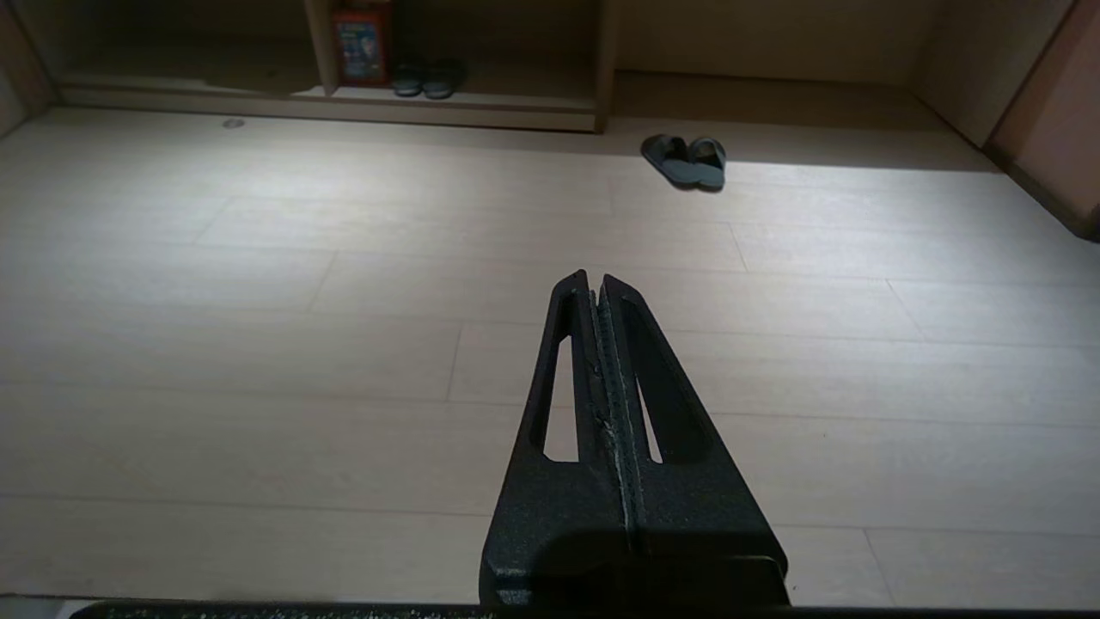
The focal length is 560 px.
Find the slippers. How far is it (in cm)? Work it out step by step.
Location: (684, 161)
Edge pixels: (645, 159), (725, 166)
Span in pixels = sqrt((725 - 645)**2 + (166 - 159)**2) = 80 px
Actual span ~ 22.1 cm
Depth = focal length * actual span / span in pixels = 560 * 22.1 / 80 = 154.7 cm
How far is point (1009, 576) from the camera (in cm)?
75.2
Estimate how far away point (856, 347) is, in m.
1.062
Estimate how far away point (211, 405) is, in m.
0.893
